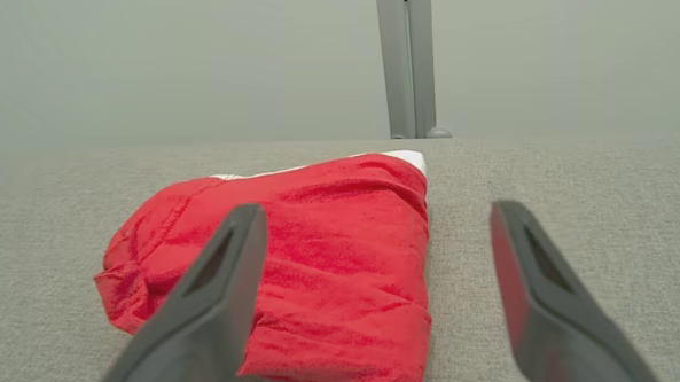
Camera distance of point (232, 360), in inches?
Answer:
Its depth is about 3.4 in.
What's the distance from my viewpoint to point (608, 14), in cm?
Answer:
69.9 cm.
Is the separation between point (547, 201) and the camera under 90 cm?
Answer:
Yes.
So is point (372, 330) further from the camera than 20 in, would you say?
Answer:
No.
